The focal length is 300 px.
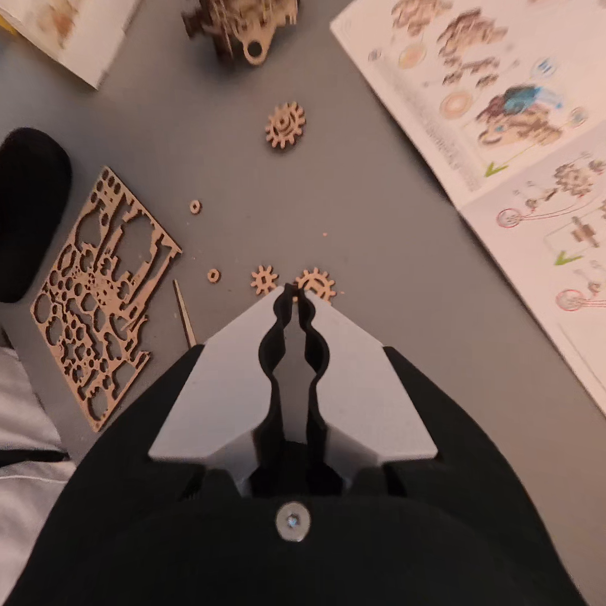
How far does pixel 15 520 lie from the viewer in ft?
0.765

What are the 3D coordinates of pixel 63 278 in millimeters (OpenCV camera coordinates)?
(-238, -24, 295)

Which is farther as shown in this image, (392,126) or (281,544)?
(392,126)

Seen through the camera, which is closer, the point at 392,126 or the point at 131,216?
the point at 392,126

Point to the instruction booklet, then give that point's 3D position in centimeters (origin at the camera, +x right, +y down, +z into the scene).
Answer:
[520,149], at (10.6, -7.5, 15.1)

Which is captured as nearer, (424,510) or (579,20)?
(424,510)

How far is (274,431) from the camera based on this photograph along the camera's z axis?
74mm

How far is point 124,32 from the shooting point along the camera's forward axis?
0.938 feet

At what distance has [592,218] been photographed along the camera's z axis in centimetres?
13.9

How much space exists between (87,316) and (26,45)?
13.50 inches

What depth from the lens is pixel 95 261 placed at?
27.7cm

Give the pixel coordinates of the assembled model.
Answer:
(242,6)

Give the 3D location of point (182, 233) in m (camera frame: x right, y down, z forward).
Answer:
(-0.097, -0.056, 0.241)

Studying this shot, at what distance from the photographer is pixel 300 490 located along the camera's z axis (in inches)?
6.60

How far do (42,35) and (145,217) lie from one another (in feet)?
0.900

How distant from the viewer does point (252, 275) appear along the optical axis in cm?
20.8

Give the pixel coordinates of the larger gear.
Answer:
(316, 284)

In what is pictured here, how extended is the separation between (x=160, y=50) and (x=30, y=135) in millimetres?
172

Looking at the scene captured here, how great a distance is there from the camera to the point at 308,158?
7.94 inches

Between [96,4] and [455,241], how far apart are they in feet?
1.156
